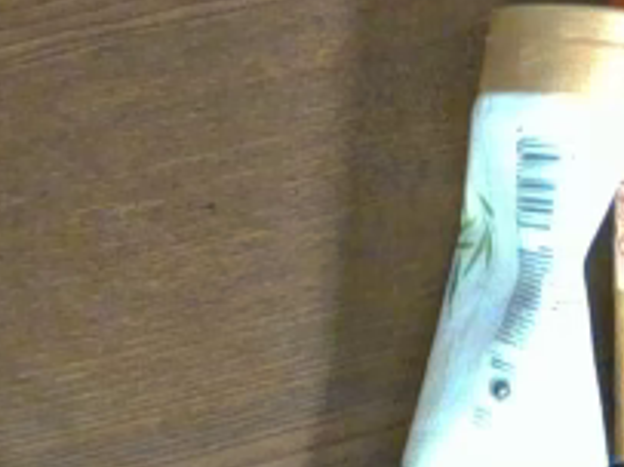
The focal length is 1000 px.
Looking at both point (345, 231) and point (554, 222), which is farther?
point (345, 231)

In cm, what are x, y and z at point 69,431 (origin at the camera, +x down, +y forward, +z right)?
(6.9, 33.9, -8.4)

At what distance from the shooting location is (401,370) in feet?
1.146

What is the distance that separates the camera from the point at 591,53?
0.300 meters

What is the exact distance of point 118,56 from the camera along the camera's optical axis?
335 mm

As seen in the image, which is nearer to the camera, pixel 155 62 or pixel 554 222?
pixel 554 222

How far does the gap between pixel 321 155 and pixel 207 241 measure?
48 millimetres

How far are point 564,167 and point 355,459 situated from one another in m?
0.120

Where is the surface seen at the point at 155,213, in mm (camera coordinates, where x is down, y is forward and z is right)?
(-7, 339, -54)

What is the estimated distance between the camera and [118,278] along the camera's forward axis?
0.338m

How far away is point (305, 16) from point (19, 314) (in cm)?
14.1

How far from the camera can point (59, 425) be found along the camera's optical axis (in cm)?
33.9

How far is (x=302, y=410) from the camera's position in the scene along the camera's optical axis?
0.347m

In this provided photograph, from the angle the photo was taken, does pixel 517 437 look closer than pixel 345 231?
Yes

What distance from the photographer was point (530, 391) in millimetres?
315

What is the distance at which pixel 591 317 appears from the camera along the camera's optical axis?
1.141 feet

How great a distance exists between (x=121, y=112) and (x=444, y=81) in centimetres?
10.8

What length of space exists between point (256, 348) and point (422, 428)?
59 mm

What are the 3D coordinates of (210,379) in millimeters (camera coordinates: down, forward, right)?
(49, 343, -36)

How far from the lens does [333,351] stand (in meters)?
0.347
